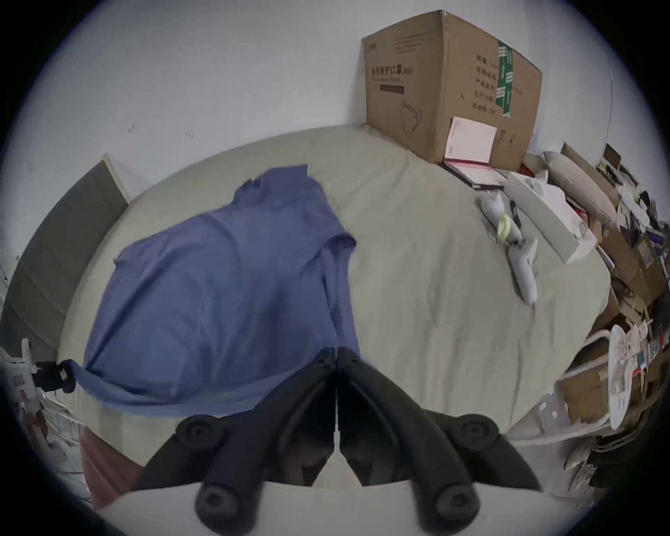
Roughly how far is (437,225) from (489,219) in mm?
143

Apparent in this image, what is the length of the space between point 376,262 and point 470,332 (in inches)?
6.21

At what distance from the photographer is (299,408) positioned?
0.196ft

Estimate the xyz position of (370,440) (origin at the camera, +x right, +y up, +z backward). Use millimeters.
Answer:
(15, -73, -62)

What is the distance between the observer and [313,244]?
29.8 centimetres

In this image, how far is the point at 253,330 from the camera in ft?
0.719

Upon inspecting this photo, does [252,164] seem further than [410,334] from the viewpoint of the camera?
Yes

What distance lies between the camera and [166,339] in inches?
8.41

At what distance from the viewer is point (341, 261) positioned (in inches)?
10.80

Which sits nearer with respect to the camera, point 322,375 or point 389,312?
point 322,375

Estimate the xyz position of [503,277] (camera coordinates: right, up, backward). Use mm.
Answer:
(268, -14, -241)

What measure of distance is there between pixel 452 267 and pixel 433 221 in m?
0.104

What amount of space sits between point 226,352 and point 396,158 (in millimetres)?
603

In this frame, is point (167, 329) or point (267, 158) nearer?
point (167, 329)

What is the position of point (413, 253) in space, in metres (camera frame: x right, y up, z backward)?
(0.117, 0.023, -0.281)

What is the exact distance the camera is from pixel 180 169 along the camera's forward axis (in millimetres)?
780

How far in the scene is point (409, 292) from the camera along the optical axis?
0.240m

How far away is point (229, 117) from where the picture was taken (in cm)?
68.4

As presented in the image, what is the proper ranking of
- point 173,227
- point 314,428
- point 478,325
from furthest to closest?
point 173,227
point 478,325
point 314,428

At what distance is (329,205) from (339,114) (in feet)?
2.615

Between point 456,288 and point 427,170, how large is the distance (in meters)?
0.372

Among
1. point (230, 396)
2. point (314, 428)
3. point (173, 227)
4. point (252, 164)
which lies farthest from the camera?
point (252, 164)

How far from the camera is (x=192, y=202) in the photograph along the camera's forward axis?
45.9 centimetres
